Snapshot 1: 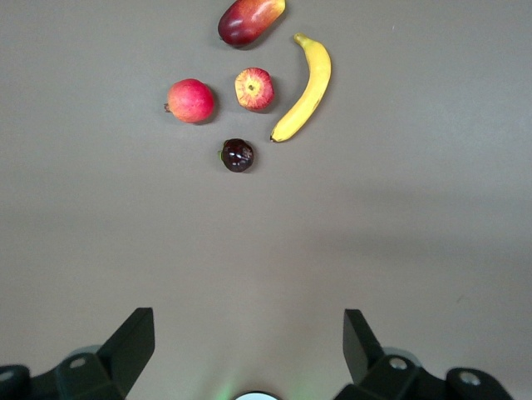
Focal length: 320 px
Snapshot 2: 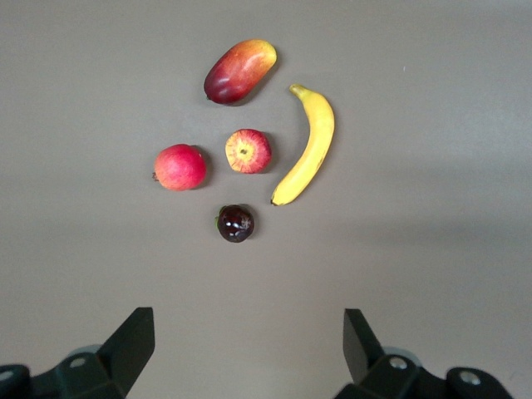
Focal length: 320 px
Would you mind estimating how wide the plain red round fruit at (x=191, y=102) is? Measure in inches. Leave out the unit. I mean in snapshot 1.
3.2
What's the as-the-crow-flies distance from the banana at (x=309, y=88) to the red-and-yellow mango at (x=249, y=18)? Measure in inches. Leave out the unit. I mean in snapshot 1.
5.9
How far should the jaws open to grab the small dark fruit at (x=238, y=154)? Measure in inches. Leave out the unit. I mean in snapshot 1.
2.4
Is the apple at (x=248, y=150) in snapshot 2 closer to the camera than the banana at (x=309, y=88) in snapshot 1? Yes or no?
Yes
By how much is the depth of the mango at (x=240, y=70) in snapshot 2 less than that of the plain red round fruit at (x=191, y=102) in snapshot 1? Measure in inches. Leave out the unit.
3.3
